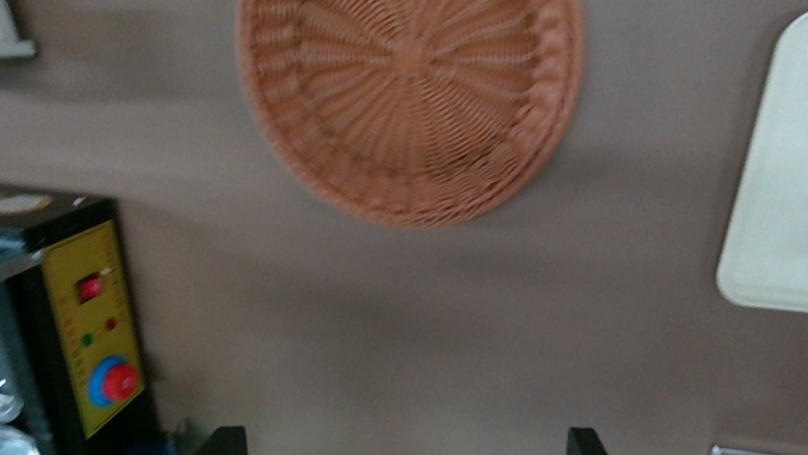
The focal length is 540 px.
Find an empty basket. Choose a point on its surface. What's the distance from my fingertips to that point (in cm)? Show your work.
Where the fingertips would meet: at (411, 436), depth ≈ 16.3 cm
Empty basket: at (409, 59), depth ≈ 49.0 cm
Ahead = object depth - fingertip depth = 49.0 - 16.3 = 32.7 cm
Right of the fingertips ≈ -2.6 cm
Down from the fingertips ≈ -23.6 cm
Straight-line distance = √(ahead² + right² + down²) = √(32.7² + (-2.6)² + (-23.6)²) = 40.4 cm
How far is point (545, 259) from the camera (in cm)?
55.1
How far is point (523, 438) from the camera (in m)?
0.642
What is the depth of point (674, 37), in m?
0.456
